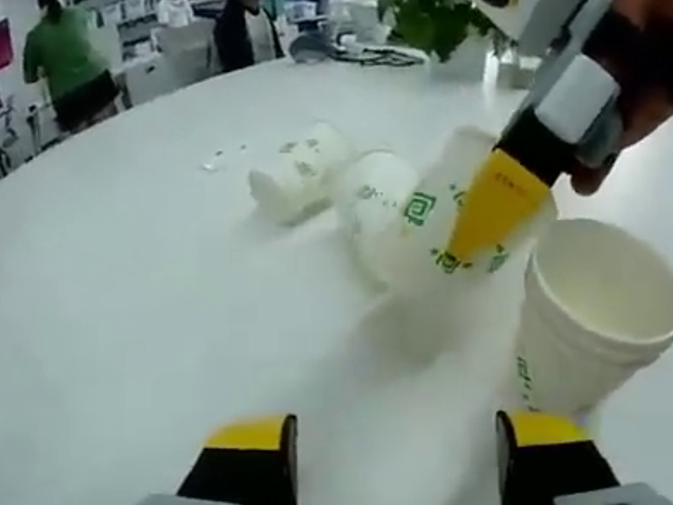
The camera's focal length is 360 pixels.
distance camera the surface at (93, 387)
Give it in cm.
~20.0 cm
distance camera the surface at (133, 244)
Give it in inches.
~12.7 in
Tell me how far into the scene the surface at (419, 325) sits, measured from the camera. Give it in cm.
~22.2 cm
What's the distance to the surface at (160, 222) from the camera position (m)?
~0.350 m
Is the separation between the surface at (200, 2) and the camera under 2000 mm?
No
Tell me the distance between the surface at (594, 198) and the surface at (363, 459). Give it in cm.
~34.8 cm
